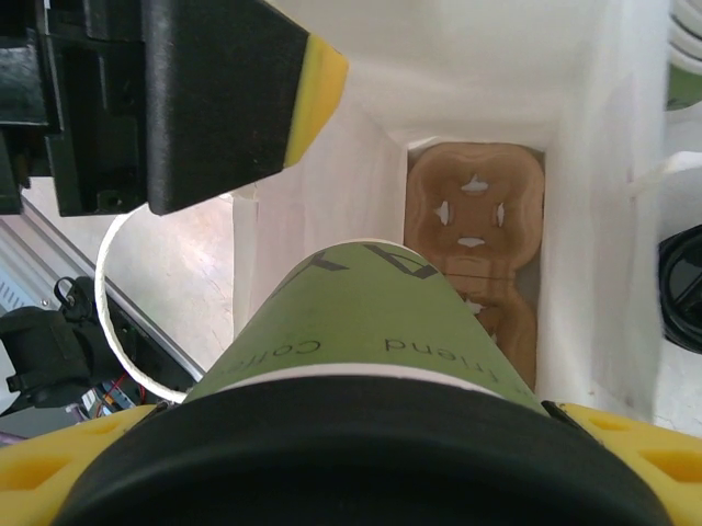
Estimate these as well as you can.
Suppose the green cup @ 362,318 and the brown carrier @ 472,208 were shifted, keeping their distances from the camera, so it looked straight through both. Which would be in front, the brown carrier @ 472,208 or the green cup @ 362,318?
The green cup
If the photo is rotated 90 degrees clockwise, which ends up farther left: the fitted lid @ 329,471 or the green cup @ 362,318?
The fitted lid
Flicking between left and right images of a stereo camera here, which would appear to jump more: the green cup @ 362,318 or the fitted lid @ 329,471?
The fitted lid
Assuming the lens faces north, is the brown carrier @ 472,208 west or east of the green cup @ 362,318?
East
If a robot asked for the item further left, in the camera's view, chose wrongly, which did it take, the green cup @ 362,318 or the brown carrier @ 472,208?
The brown carrier
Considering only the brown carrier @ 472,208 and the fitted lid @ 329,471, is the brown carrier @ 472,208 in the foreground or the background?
The background
